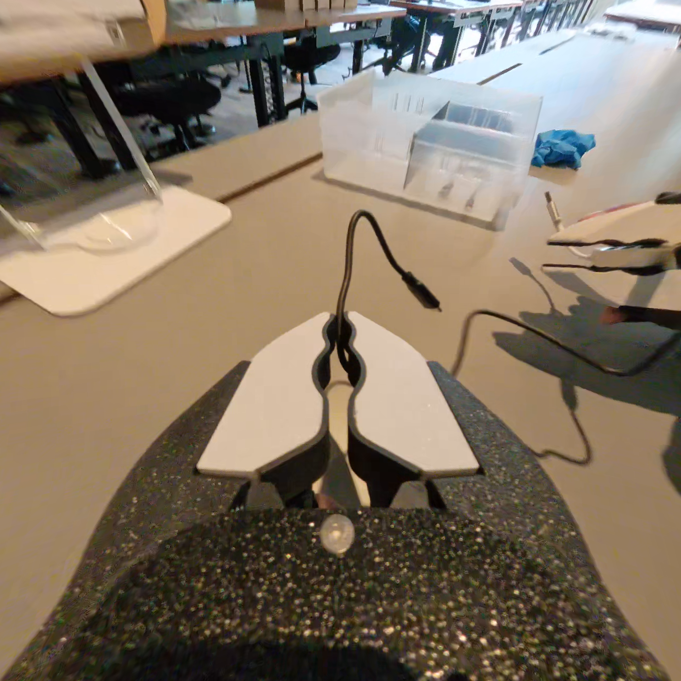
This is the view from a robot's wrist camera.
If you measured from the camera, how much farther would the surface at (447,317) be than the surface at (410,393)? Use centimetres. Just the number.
20.9
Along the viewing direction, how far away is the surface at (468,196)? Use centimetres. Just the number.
38.9
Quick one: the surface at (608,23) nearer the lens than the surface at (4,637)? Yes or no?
No.
